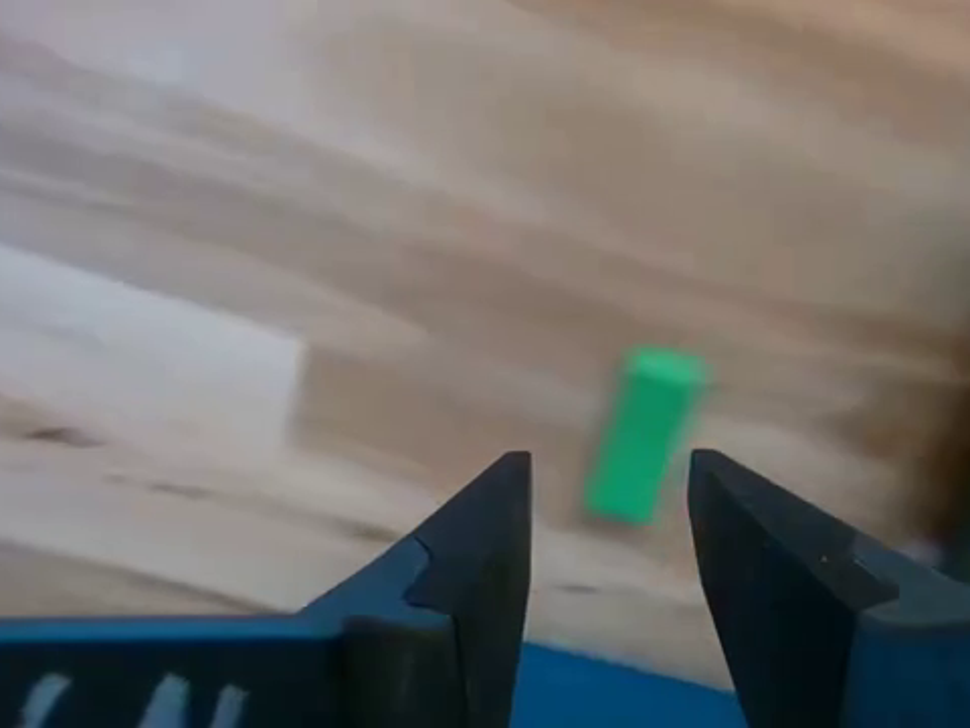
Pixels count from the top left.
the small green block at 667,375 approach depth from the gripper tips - 3.0 inches
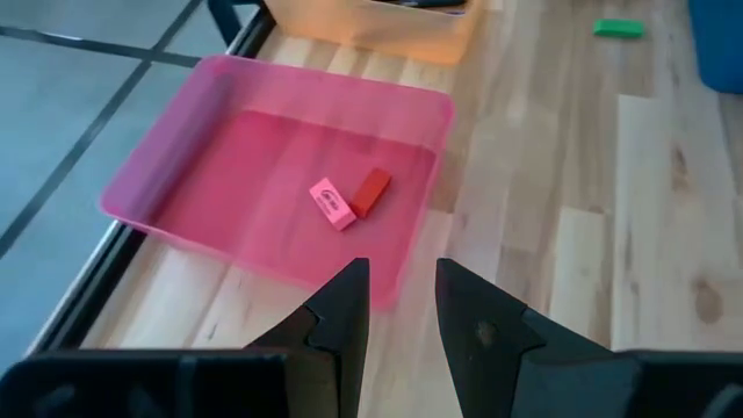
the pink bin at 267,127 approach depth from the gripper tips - 12.5 inches
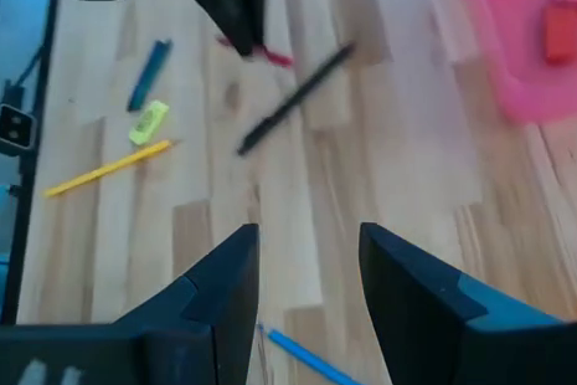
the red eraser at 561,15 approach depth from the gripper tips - 9.2 inches
